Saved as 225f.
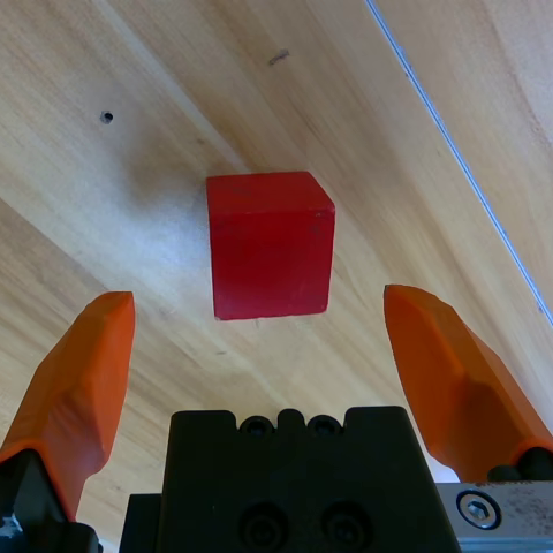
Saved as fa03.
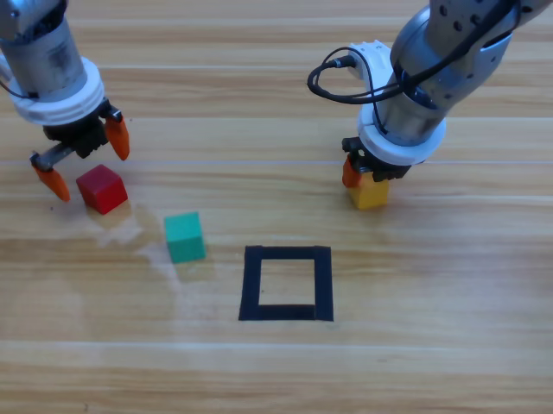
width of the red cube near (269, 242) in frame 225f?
3.9cm
